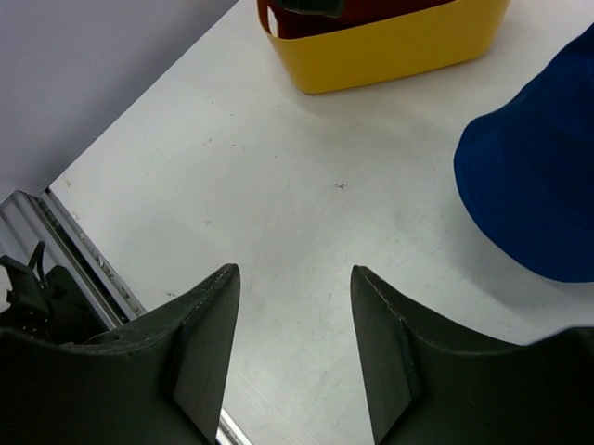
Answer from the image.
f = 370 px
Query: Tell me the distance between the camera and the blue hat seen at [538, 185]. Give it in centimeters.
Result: Depth: 26.4 cm.
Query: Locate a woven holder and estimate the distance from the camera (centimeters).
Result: No woven holder in view, so I can't say.
